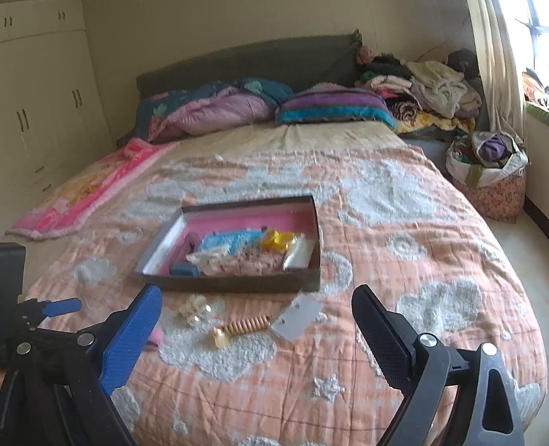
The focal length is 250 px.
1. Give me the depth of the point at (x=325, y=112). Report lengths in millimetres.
1181
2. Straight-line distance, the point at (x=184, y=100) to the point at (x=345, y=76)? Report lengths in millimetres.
1308
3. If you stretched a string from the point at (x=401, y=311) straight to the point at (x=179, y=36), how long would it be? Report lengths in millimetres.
2752
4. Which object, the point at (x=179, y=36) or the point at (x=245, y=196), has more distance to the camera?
point at (x=179, y=36)
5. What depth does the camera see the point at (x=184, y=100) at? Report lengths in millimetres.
1318
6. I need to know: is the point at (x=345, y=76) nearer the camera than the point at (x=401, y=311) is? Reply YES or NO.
NO.
